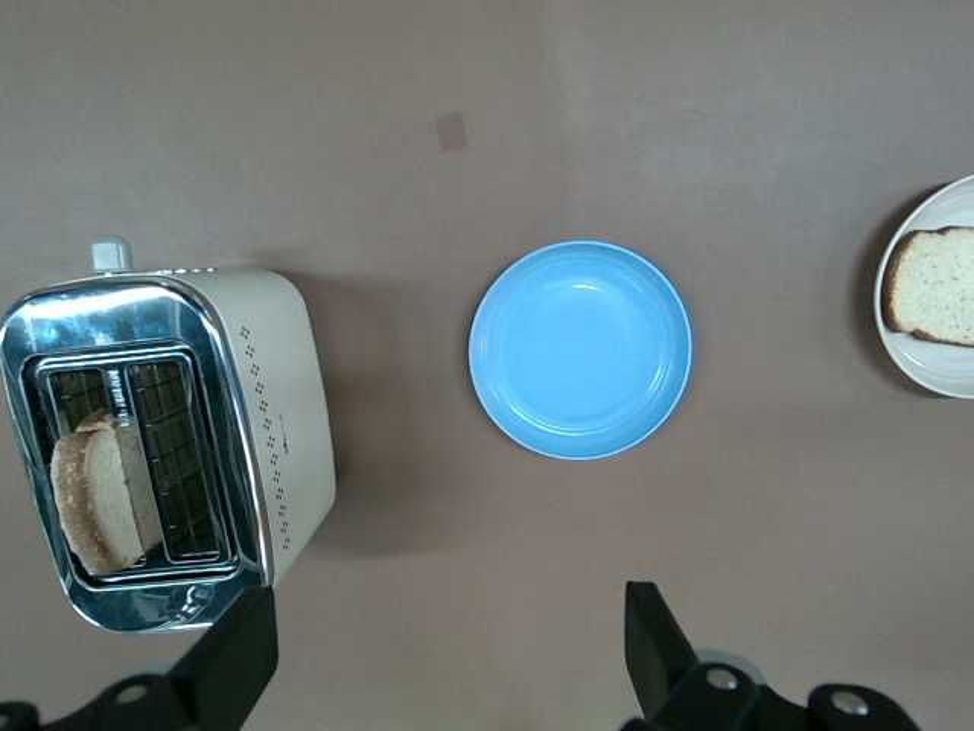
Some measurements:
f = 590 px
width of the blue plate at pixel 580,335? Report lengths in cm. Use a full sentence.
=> The real width of the blue plate at pixel 580,335 is roughly 19.8 cm.
